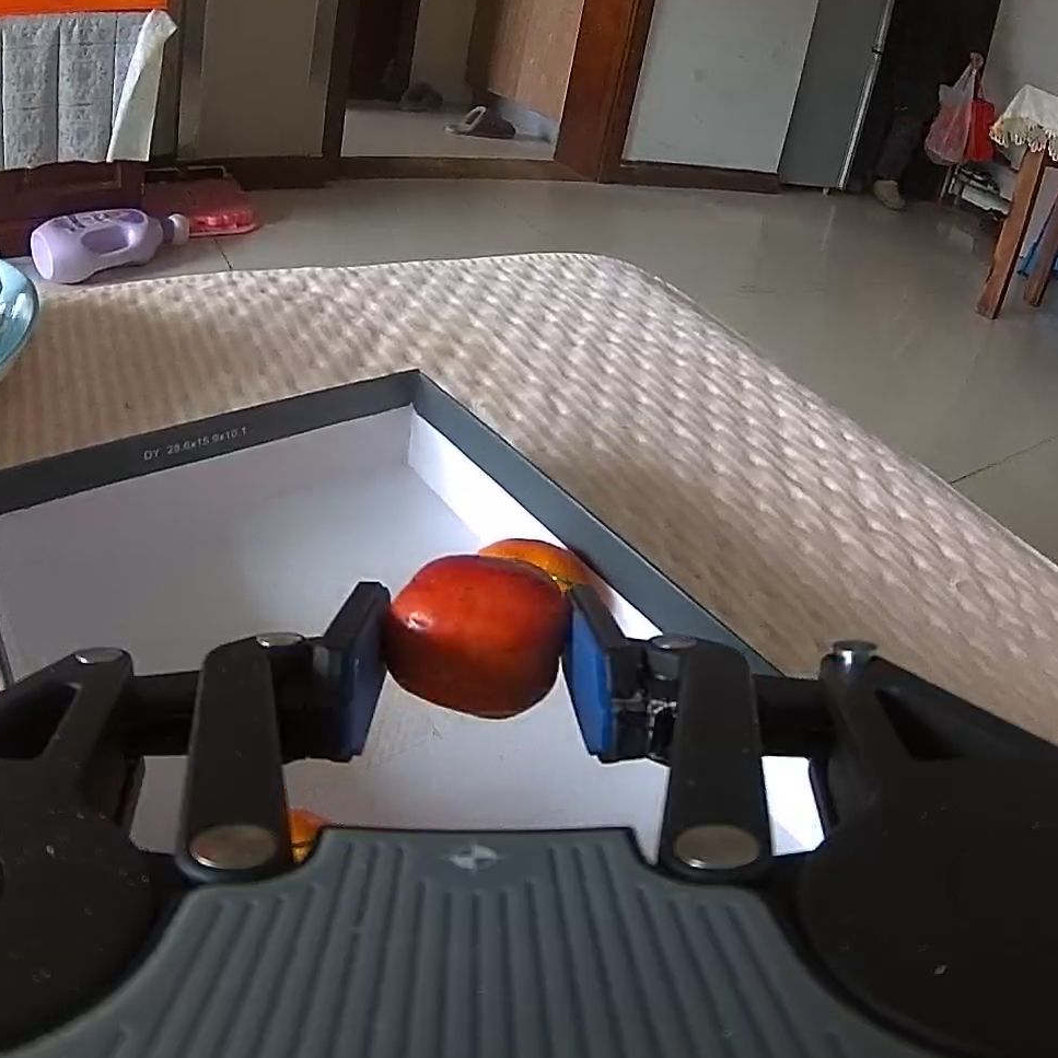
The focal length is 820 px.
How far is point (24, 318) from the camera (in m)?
0.326
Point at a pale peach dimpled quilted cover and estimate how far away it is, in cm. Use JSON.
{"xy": [699, 406], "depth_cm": 41.6}
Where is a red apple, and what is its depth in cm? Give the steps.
Pixel: (477, 649)
Edge pixels: (391, 610), (559, 654)
Span in the image = √((559 - 391)² + (654 - 610)²) = 174 px
Real span ≈ 2.9 cm
Depth = focal length · real span / span in the image = 820 · 2.9 / 174 = 13.7 cm
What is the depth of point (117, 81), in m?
1.404
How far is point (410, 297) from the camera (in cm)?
47.6
